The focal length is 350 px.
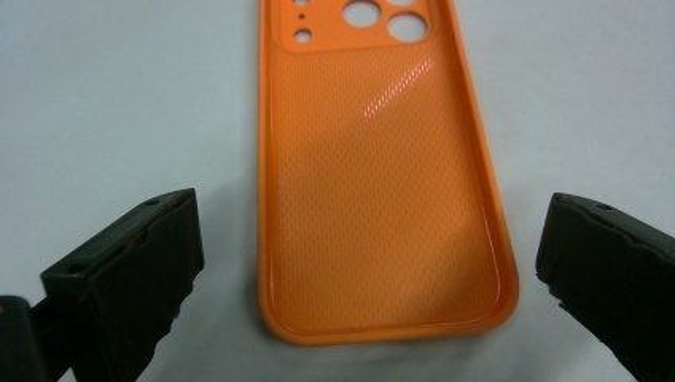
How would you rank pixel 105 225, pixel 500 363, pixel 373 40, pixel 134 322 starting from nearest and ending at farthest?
pixel 134 322, pixel 500 363, pixel 105 225, pixel 373 40

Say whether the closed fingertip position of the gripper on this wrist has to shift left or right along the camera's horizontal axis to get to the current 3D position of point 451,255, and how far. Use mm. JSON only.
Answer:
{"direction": "right", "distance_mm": 27}

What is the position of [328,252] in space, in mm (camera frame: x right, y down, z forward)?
(-3, 20, 112)

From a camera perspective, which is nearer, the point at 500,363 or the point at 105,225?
the point at 500,363

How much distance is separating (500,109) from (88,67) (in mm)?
170

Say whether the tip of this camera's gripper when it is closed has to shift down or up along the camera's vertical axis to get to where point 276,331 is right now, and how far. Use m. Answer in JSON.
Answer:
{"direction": "down", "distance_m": 0.034}

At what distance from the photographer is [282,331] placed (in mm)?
102

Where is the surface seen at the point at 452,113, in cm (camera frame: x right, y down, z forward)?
(4.3, -2.9, 12.8)

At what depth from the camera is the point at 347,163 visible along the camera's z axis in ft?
0.403

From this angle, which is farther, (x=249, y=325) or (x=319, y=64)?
(x=319, y=64)

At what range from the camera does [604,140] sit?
0.123 meters

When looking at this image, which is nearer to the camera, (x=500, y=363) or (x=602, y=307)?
(x=602, y=307)

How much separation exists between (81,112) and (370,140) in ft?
0.381

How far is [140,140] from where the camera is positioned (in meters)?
0.132

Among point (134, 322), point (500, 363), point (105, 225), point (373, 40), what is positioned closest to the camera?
point (134, 322)

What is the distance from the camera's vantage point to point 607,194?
0.116m

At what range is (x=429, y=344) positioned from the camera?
10.3 cm

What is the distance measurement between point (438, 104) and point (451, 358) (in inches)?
3.43

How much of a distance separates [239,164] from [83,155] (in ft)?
0.201

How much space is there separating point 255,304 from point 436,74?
0.352 ft

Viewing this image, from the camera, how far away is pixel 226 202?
0.121 m

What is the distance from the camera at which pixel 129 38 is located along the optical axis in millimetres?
150

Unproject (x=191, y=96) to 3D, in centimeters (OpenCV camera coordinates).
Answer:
(-5.8, -3.8, 13.8)

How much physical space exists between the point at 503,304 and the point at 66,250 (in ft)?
0.474

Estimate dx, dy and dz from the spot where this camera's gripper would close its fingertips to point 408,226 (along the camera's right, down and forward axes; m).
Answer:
(0.014, 0.004, 0.001)

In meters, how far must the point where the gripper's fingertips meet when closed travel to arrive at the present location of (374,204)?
0.006

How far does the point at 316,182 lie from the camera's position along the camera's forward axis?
12.1cm
